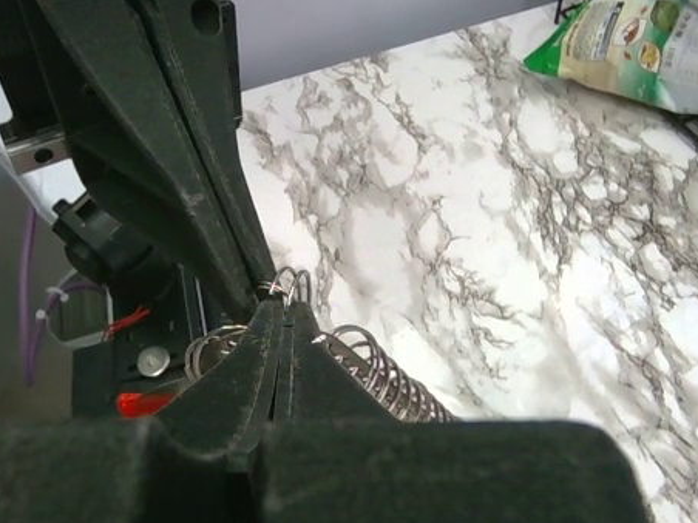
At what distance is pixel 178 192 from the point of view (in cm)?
15.1

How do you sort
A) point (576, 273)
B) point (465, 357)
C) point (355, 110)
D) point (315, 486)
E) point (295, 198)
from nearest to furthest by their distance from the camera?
point (315, 486) → point (465, 357) → point (576, 273) → point (295, 198) → point (355, 110)

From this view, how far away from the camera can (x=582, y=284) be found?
0.55m

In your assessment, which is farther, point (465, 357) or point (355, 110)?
point (355, 110)

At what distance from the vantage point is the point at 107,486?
0.106ft

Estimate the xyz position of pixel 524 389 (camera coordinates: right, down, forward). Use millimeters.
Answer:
(140, 102, 498)

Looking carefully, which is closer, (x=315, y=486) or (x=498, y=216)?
(x=315, y=486)

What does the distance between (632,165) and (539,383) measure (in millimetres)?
256

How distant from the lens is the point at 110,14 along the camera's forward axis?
0.14 meters

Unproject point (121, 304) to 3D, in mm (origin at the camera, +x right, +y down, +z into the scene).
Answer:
(-218, 41, 570)

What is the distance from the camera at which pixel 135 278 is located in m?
0.53

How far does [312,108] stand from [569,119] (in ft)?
0.93

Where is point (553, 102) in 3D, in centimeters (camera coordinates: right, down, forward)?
(22.4, -17.5, 67.1)

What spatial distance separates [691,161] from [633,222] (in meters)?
0.10

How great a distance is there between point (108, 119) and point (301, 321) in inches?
3.63

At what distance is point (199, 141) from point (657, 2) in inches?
22.92

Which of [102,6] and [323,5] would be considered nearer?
[102,6]

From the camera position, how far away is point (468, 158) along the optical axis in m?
0.64

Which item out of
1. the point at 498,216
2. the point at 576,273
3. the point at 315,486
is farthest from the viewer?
the point at 498,216

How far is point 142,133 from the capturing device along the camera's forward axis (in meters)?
0.15

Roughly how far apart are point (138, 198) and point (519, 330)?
0.41m

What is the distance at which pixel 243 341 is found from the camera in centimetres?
11.4

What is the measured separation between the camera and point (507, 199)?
605 millimetres
